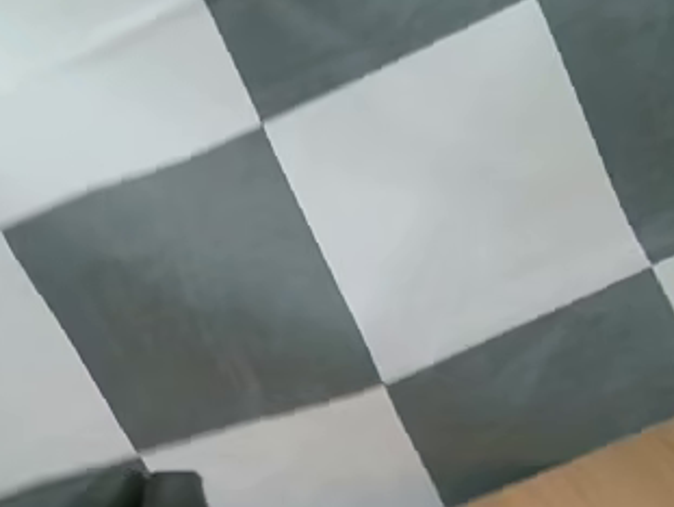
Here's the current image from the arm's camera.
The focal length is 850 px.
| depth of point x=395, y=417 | 47 cm. |
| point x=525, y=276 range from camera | 47 cm. |
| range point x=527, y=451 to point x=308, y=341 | 13 cm. |
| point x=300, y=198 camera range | 46 cm. |
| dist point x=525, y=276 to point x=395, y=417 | 10 cm. |
